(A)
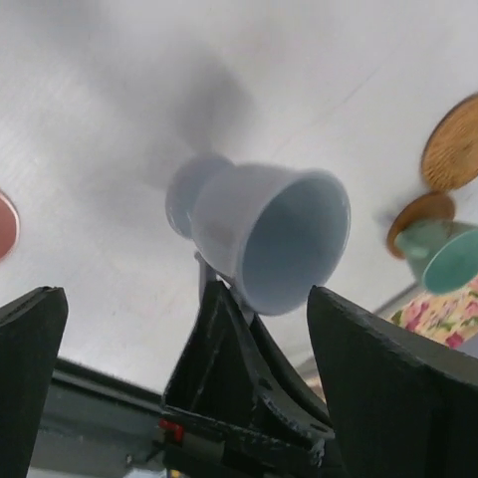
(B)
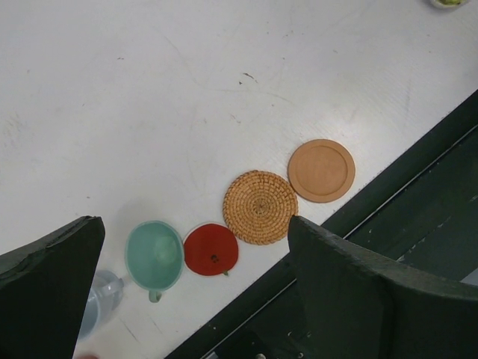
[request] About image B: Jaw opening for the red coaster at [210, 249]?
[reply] Approx. 3.3 in.
